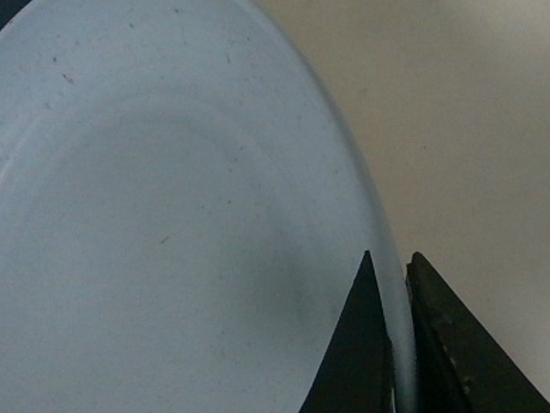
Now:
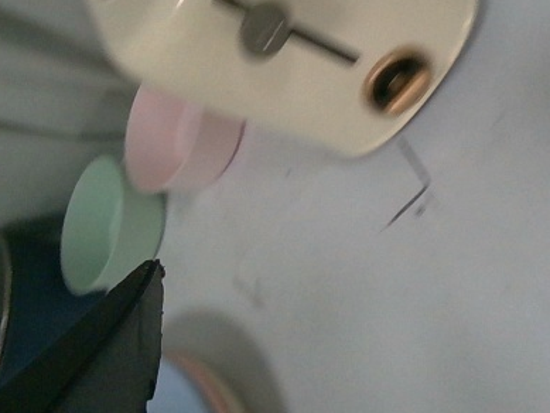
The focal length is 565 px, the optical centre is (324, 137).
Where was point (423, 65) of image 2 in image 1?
out of view
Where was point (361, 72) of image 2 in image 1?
out of view
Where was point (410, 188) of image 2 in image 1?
out of view
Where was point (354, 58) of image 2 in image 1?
out of view
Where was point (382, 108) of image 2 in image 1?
out of view
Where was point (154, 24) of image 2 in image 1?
out of view
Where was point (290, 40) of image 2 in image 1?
out of view
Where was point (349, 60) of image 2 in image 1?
out of view
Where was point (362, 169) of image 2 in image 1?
out of view
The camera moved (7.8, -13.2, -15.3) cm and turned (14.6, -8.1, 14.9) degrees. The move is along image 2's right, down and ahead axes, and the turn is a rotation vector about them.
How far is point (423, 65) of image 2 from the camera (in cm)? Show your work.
In image 1: out of view, so can't triangulate
Depth by eye ≈ 27.4 cm
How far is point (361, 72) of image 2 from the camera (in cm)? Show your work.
In image 1: out of view, so can't triangulate
Depth by eye ≈ 26.8 cm
